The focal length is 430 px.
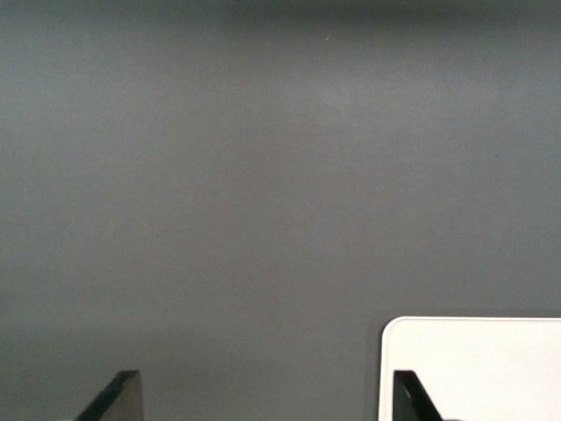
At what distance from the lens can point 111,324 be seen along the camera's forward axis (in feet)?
2.042

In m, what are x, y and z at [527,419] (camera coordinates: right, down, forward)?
(0.381, 0.322, 0.630)

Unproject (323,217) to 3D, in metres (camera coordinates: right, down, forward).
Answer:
(0.063, 0.011, 0.617)

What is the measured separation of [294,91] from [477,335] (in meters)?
0.450

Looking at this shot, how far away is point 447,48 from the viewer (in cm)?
60.8

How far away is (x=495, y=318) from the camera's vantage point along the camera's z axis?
0.625 m

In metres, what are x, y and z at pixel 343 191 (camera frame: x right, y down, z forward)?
(0.091, -0.027, 0.616)

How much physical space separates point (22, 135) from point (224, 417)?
502 millimetres

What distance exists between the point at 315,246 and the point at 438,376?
0.273 meters

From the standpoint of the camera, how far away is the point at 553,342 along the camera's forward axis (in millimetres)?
625

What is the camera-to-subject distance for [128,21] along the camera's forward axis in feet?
1.979

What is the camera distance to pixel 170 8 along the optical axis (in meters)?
0.603

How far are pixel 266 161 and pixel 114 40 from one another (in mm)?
267

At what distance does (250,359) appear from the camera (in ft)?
2.053

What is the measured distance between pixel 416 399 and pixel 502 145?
596 mm

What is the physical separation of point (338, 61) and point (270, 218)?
24.1 cm

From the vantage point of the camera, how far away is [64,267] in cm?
61.8

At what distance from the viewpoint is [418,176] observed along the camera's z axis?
24.23 inches
